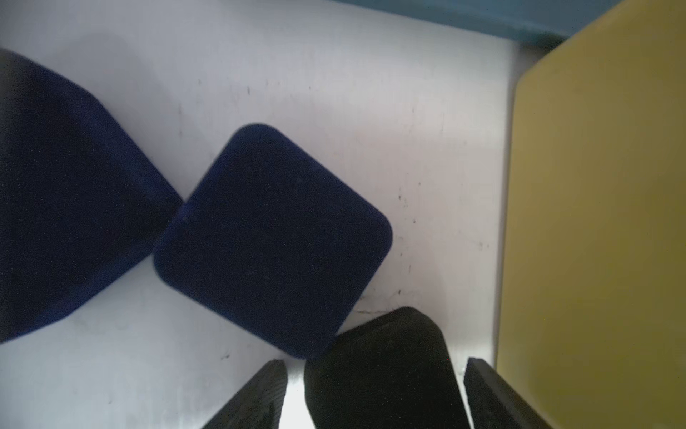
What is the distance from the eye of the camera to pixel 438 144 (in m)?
0.107

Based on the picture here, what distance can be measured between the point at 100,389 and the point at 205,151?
0.088 metres

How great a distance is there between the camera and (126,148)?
73 mm

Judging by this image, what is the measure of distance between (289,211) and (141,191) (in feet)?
0.139

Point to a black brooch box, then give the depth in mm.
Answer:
[378,341], 92 mm

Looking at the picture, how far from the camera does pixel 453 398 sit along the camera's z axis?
9.7cm

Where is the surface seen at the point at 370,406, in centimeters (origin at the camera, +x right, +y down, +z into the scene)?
(0.3, 6.3, 9.1)

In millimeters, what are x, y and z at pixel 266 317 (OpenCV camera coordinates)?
(-33, 28, 80)

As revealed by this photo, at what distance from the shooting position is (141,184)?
0.071m

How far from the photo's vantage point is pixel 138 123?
82 mm

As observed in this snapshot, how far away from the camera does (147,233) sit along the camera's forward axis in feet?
0.236

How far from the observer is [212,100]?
0.087m

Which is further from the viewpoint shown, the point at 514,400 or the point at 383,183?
the point at 383,183

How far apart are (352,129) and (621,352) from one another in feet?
0.369

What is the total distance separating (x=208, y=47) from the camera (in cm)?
8.6

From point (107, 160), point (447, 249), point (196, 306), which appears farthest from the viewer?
point (447, 249)

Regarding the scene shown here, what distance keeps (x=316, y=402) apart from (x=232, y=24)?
133 millimetres
